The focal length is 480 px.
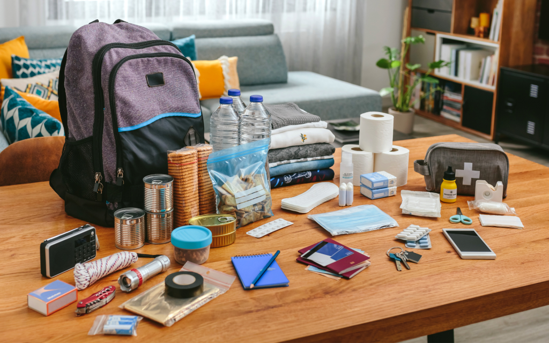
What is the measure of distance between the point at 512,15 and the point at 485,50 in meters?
0.42

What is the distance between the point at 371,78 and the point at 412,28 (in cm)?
60

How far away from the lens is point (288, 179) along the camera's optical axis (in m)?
1.32

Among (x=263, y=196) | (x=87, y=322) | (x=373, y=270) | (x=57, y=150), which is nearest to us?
(x=87, y=322)

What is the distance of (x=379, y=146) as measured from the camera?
4.37 ft

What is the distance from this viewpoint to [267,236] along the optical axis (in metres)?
1.05

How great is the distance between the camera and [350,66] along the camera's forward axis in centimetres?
467

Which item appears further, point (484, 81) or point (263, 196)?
point (484, 81)

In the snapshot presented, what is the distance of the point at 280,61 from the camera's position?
11.9 ft

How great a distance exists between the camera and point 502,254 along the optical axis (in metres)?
0.97

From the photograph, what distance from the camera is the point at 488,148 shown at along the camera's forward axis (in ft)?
4.08

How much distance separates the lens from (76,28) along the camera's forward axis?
3.08 metres

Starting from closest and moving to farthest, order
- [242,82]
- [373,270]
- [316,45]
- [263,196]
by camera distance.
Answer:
[373,270], [263,196], [242,82], [316,45]

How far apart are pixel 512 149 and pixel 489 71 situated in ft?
2.16

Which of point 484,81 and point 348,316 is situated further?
point 484,81

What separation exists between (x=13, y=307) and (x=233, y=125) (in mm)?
591

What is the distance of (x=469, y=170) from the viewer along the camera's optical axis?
1.25 m

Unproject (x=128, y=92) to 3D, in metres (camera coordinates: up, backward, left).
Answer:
(0.17, -1.04, 0.31)

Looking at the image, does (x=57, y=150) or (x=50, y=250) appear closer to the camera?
(x=50, y=250)

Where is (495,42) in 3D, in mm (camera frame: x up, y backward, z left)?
(985, -3674, -1678)

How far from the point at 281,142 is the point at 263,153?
184 millimetres

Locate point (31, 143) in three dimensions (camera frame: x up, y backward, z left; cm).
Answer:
(8, -136, 69)

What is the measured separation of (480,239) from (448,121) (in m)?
3.50
